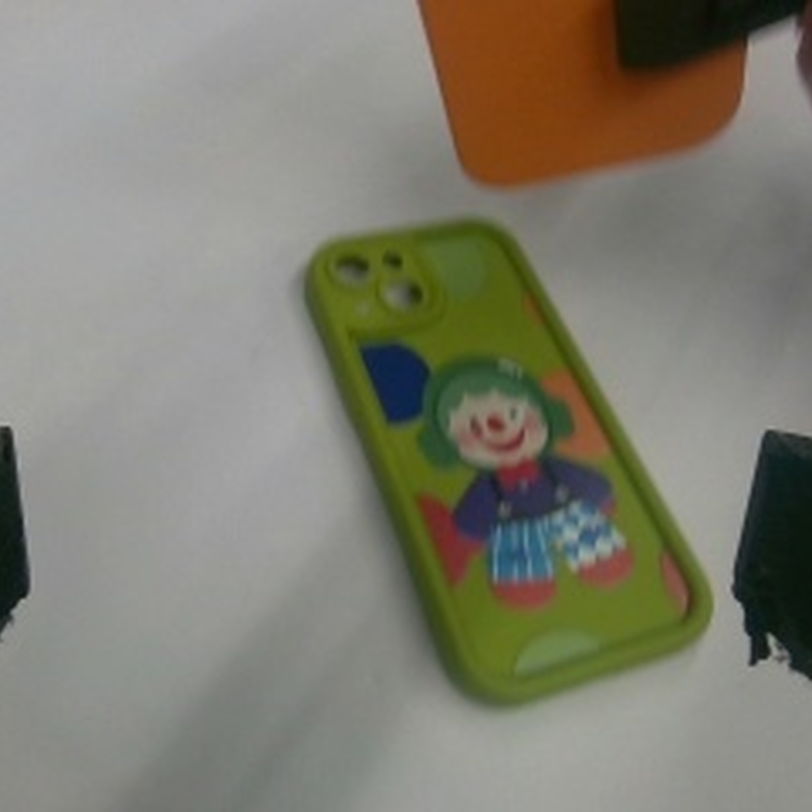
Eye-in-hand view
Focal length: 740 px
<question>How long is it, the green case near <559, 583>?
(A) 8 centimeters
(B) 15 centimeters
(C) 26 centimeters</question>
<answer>(B)</answer>
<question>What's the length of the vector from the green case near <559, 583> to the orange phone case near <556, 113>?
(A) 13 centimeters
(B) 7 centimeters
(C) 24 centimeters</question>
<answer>(A)</answer>
